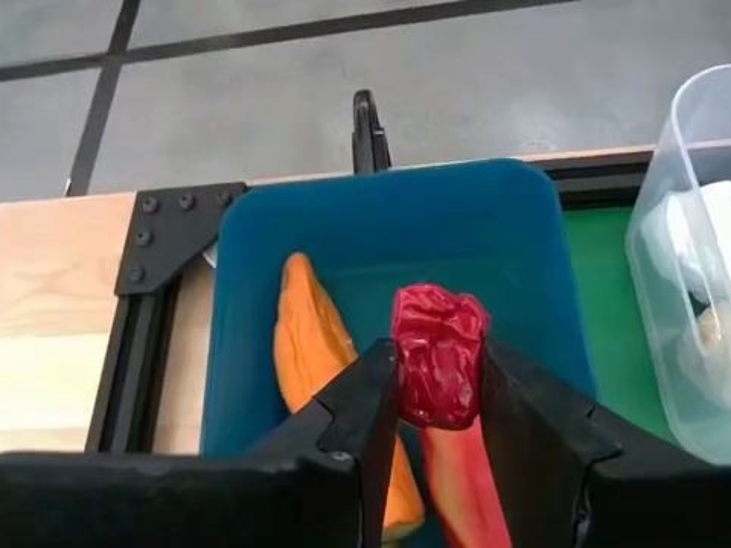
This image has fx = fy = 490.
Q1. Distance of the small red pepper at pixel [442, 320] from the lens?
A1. The small red pepper at pixel [442, 320] sits about 0.104 metres away.

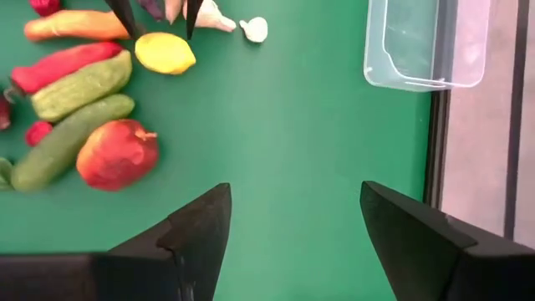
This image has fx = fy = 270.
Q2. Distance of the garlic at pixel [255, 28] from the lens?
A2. The garlic at pixel [255, 28] sits about 0.376 metres away.

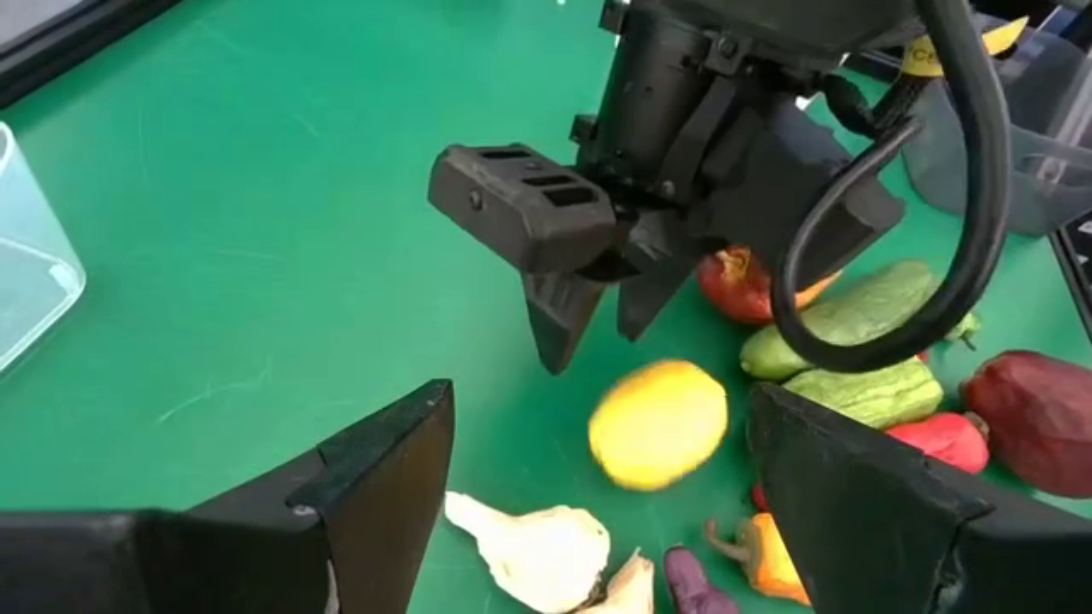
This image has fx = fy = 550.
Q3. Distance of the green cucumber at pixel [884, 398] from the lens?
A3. The green cucumber at pixel [884, 398] sits about 0.271 metres away.

